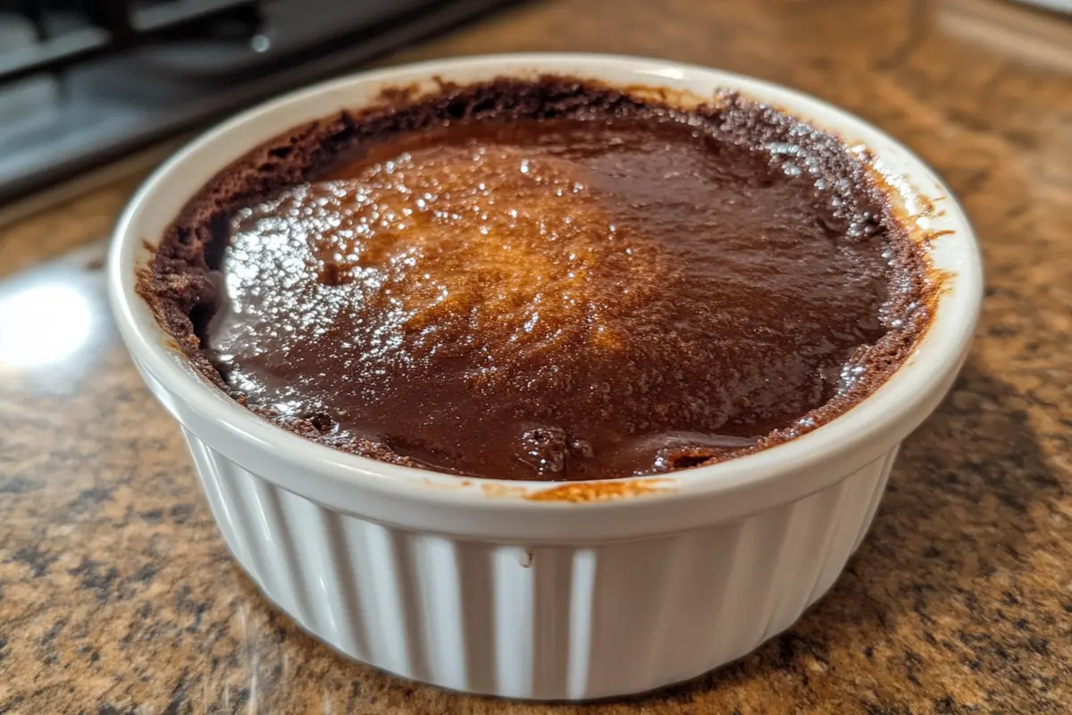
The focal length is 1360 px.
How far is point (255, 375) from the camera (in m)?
0.163
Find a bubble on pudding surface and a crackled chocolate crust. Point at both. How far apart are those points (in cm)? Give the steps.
Bubble on pudding surface: at (551, 450), depth ≈ 15.0 cm
Crackled chocolate crust: at (541, 281), depth ≈ 17.4 cm
Difference across the image ≈ 2.0 cm
Depth difference = 17.4 - 15.0 = 2.4 cm
Straight-line distance = √(difference across the image² + depth difference²) = √(2.0² + 2.4²) = 3.1 cm
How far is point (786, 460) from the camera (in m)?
0.138
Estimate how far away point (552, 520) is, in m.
0.135
